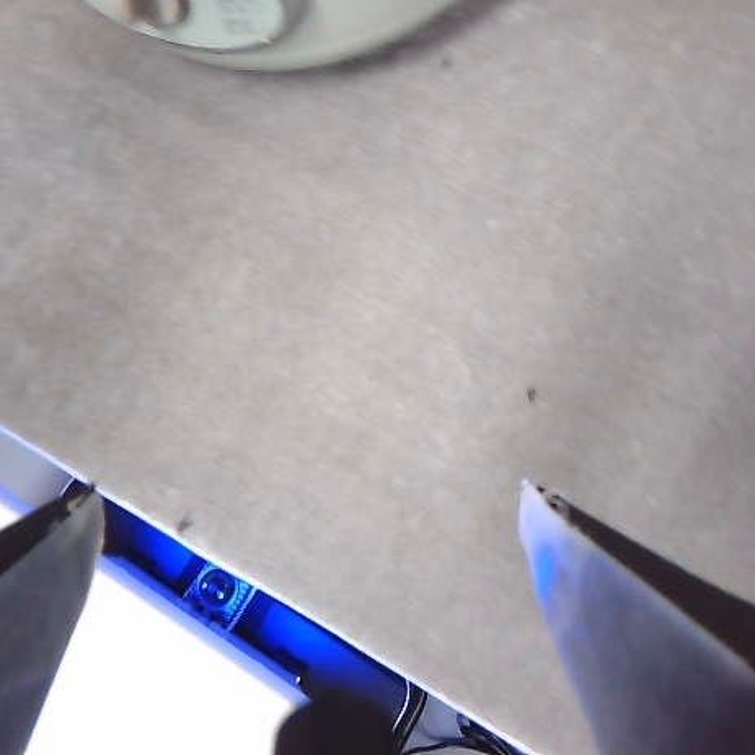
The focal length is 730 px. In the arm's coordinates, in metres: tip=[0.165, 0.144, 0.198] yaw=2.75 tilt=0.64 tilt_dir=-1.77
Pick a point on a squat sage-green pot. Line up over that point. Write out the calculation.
Squat sage-green pot: at (282, 12)
Going straight down, the gripper lands at: (380, 535)
Gap right in the picture ≈ -0.034 m
Gap up in the picture ≈ 0.198 m
Picture right, in the arm's axes = (cos(yaw), sin(yaw)) = (cos(2.75), sin(2.75)) = (-0.924, 0.382)
Picture up, in the arm's axes = (-sin(yaw), cos(yaw)) = (-0.382, -0.924)
Move = gap right * picture right + gap up * picture up = -0.034 * (-0.924, 0.382) + 0.198 * (-0.382, -0.924) = (-0.044, -0.196) m
Goal = tip + move = (0.165, 0.144) + (-0.044, -0.196) = (0.121, -0.052) m
Length of the move = sqrt((-0.044)^2 + (-0.196)^2) = 0.201 m
Lined up before moving (within 0.02 m)? 0.201 >= 0.02, so no
